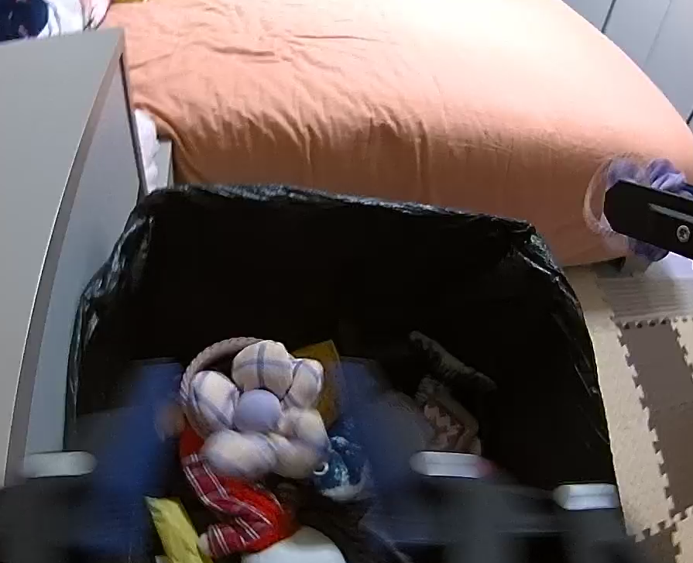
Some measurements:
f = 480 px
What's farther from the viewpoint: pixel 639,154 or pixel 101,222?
pixel 639,154
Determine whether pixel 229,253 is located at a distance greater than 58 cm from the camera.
no
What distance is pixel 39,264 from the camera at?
18.5 cm
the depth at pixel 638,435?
100.4 cm
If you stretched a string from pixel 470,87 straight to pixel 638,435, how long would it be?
92.7 cm
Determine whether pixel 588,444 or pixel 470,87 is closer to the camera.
pixel 588,444
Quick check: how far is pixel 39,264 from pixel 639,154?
123.8 cm
